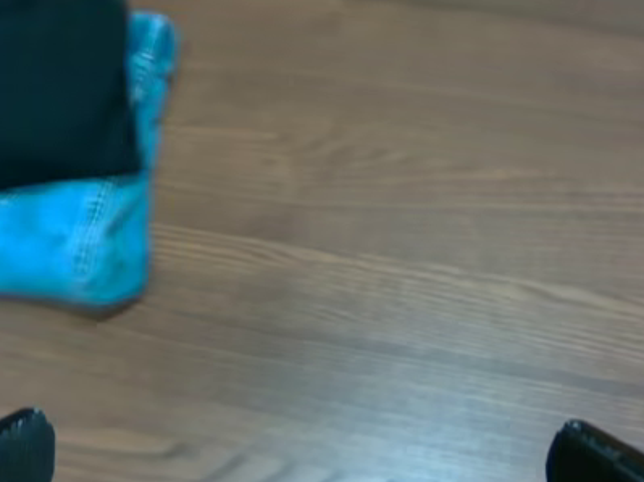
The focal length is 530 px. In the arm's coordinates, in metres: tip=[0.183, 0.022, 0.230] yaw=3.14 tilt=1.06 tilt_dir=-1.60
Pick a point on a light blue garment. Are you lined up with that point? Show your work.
Light blue garment: pixel (47, 242)
Where the gripper would land, going straight down: below the picture
Offset right in the picture ~ -0.165 m
Offset up in the picture ~ 0.184 m
Picture right, in the arm's axes = (cos(yaw), sin(yaw)) = (cos(3.14), sin(3.14)) = (-1.000, 0.002)
Picture up, in the arm's axes = (-sin(yaw), cos(yaw)) = (-0.002, -1.000)
Move = offset right * picture right + offset up * picture up = -0.165 * (-1.000, 0.002) + 0.184 * (-0.002, -1.000) = (0.165, -0.184) m
Target = tip + move = (0.183, 0.022) + (0.165, -0.184) = (0.348, -0.162) m
Length of the move = sqrt(0.165**2 + (-0.184)**2) = 0.247 m
Lined up (within 0.02 m)? 0.247 >= 0.02, so no
